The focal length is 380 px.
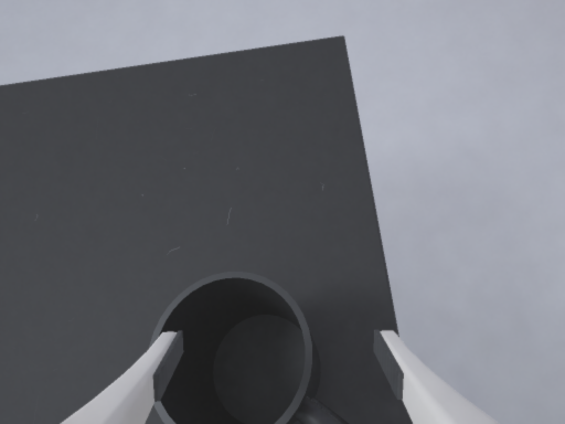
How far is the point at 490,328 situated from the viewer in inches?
38.96

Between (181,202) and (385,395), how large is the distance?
20.1cm

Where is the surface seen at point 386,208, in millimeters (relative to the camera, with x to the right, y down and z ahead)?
(328, -12, 1179)

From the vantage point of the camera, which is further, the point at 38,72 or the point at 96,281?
the point at 38,72

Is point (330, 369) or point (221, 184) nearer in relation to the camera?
point (330, 369)

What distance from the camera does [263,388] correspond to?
231 mm

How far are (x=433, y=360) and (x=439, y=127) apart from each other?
758mm

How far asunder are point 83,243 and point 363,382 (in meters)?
0.233

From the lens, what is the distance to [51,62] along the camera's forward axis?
5.603ft

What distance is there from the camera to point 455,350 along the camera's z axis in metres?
0.977

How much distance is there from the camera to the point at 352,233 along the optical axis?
0.895 feet

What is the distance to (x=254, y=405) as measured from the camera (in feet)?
0.747

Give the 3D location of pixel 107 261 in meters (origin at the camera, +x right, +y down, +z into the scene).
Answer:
(-0.135, 0.038, 0.289)

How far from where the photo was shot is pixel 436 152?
4.079 ft

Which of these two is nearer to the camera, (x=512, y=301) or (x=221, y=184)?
(x=221, y=184)

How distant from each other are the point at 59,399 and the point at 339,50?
14.14 inches

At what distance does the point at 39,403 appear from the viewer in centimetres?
24.8

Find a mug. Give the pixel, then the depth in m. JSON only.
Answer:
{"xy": [242, 356], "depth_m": 0.241}
